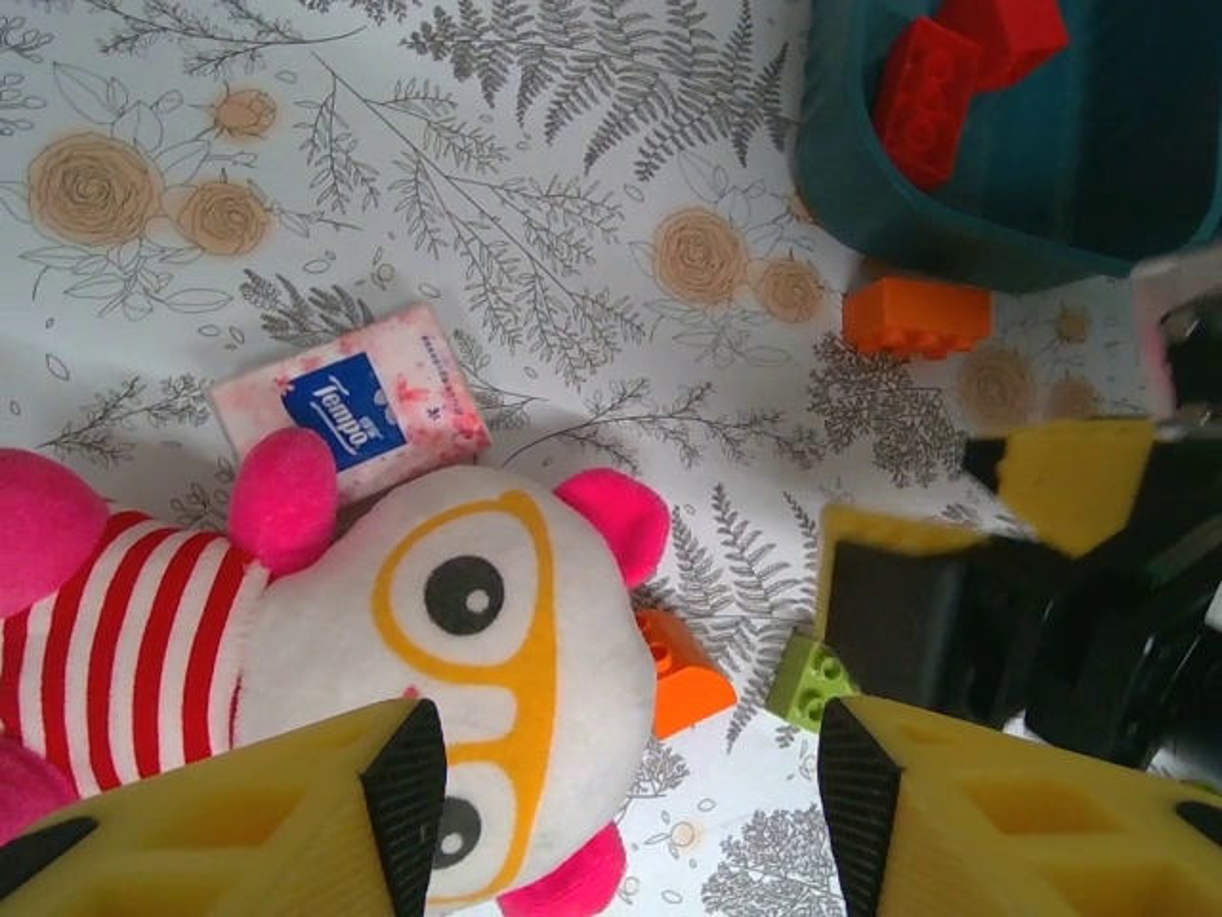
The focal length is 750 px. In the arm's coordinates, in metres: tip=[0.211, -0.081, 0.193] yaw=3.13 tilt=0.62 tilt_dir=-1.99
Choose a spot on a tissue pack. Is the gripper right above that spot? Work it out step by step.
Tissue pack: at (350, 407)
Spot straight below the gripper: (522, 637)
Offset right in the picture ≈ -0.047 m
Offset up in the picture ≈ 0.067 m
Picture right, in the arm's axes = (cos(yaw), sin(yaw)) = (cos(3.13), sin(3.13)) = (-1.000, 0.012)
Picture up, in the arm's axes = (-sin(yaw), cos(yaw)) = (-0.012, -1.000)
Move = offset right × picture right + offset up × picture up = -0.047 × (-1.000, 0.012) + 0.067 × (-0.012, -1.000) = (0.046, -0.068) m
Target = tip + move = (0.211, -0.081) + (0.046, -0.068) = (0.257, -0.149) m
Distance to move = √(0.046² + (-0.068)²) = 0.082 m
Lined up (within 0.02 m)? 0.082 ≥ 0.02, so no
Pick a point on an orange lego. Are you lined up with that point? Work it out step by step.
Orange lego: at (917, 316)
Spot straight below the gripper: (522, 637)
Offset right in the picture ≈ 0.158 m
Offset up in the picture ≈ 0.109 m
Picture right, in the arm's axes = (cos(yaw), sin(yaw)) = (cos(3.13), sin(3.13)) = (-1.000, 0.012)
Picture up, in the arm's axes = (-sin(yaw), cos(yaw)) = (-0.012, -1.000)
Move = offset right × picture right + offset up × picture up = 0.158 × (-1.000, 0.012) + 0.109 × (-0.012, -1.000) = (-0.159, -0.107) m
Target = tip + move = (0.211, -0.081) + (-0.159, -0.107) = (0.052, -0.188) m
Distance to move = √((-0.159)² + (-0.107)²) = 0.192 m
Lined up (within 0.02 m)? 0.192 ≥ 0.02, so no
